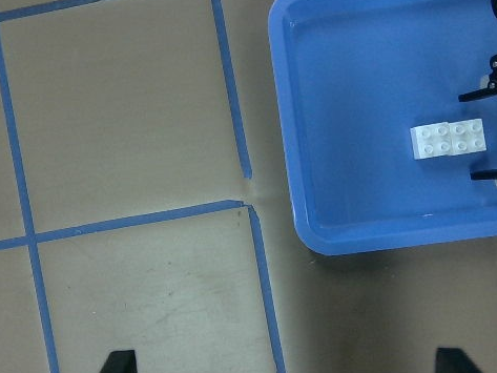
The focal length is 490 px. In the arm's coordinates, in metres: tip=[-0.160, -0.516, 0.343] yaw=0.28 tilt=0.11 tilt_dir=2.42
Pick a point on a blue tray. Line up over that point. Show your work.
Blue tray: pixel (377, 52)
Where the gripper would land: (283, 229)
Error right in the picture ≈ 0.100 m
Error up in the picture ≈ 0.182 m
Picture right, in the arm's axes = (cos(yaw), sin(yaw)) = (cos(0.28), sin(0.28)) = (0.961, 0.276)
Picture up, in the arm's axes = (-sin(yaw), cos(yaw)) = (-0.276, 0.961)
Move = error right × picture right + error up × picture up = 0.100 × (0.961, 0.276) + 0.182 × (-0.276, 0.961) = (0.046, 0.203) m
New position = tip + move = (-0.160, -0.516) + (0.046, 0.203) = (-0.114, -0.313) m
Length of the move = √(0.046² + 0.203²) = 0.208 m
Lined up before moving (within 0.02 m)? 0.208 ≥ 0.02, so no
